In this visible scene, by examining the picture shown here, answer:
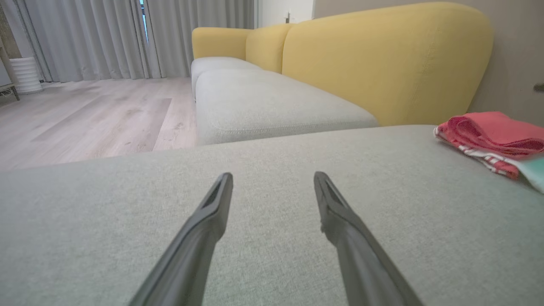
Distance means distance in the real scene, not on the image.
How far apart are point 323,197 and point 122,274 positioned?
15.1 cm

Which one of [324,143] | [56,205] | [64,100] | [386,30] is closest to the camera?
[56,205]

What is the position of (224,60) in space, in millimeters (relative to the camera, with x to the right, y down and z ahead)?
(-431, -917, 1872)

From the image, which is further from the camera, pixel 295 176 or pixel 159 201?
pixel 295 176

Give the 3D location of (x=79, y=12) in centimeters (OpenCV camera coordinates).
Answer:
(-242.7, -188.6, 244.2)

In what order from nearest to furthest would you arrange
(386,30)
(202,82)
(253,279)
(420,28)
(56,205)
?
(253,279), (56,205), (420,28), (386,30), (202,82)

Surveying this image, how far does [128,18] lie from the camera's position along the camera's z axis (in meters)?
2.629

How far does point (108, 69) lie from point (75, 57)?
1.297 ft

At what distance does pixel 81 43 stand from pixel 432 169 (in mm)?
3912

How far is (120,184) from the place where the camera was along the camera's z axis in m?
0.233

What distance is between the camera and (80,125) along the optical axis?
1.366 metres

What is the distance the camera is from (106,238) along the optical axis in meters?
0.165

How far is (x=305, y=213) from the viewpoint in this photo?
19.6 centimetres

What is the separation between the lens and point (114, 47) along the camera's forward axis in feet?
8.938

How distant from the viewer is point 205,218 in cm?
7.5

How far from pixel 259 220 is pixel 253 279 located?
0.053 m

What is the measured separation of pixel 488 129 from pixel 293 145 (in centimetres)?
29.4

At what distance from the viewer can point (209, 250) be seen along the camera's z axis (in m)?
0.074

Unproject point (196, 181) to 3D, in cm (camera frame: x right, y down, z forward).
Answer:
(-8.7, 2.2, 23.8)

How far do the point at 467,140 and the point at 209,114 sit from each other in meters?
0.583

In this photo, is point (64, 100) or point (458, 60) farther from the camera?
point (64, 100)

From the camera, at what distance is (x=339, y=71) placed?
89.1 cm

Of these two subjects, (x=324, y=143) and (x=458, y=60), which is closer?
(x=324, y=143)
